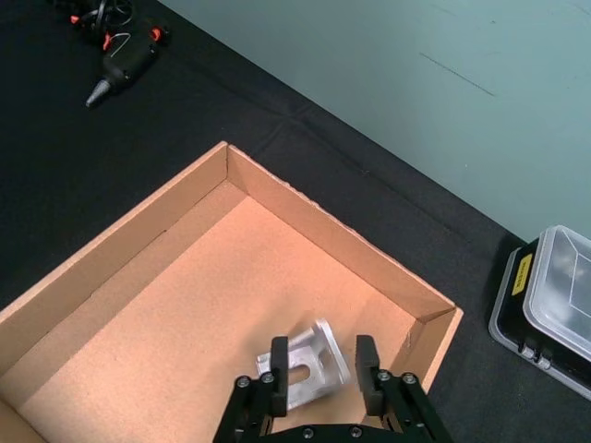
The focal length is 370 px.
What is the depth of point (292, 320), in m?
0.246
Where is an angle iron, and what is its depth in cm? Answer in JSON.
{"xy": [314, 369], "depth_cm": 22.4}
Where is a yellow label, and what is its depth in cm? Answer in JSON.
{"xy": [523, 274], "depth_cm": 26.9}
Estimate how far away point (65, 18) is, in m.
0.356
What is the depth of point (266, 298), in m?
0.250
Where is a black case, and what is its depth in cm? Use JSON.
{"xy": [554, 295], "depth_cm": 23.9}
